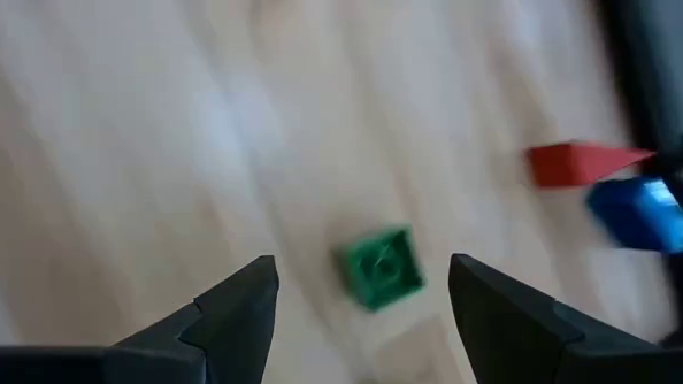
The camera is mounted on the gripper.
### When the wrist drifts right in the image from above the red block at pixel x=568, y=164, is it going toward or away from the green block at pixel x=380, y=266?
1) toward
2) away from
2) away from

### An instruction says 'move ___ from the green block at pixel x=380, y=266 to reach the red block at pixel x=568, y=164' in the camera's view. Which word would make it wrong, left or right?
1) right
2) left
2) left

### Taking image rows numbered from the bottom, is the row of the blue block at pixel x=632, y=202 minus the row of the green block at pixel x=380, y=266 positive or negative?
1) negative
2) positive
2) positive

